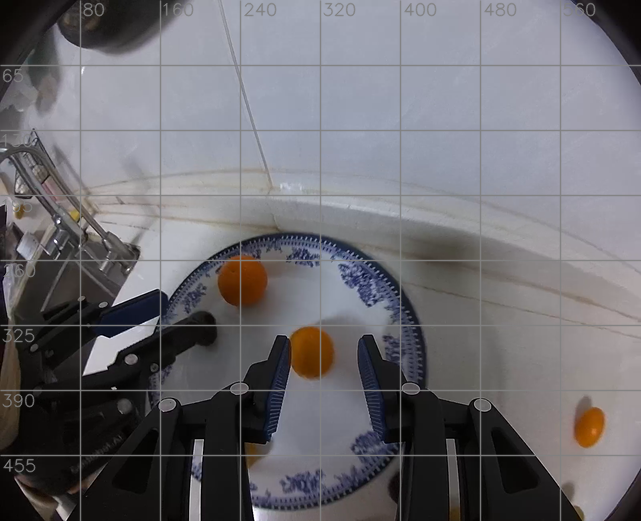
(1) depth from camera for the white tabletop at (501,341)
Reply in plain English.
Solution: Around 15.7 cm.
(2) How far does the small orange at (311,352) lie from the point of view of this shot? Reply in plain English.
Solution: I'd estimate 14.4 cm.
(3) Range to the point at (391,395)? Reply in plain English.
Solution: Depth: 6.9 cm.
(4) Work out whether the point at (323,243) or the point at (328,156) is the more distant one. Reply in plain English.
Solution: Looks like the point at (323,243).
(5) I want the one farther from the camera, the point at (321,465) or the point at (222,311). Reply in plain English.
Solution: I think the point at (222,311).
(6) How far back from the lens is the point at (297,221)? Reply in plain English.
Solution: Depth: 22.1 cm.
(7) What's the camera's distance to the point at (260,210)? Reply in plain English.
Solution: About 22.5 cm from the camera.
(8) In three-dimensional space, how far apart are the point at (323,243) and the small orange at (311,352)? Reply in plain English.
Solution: ~9.8 cm
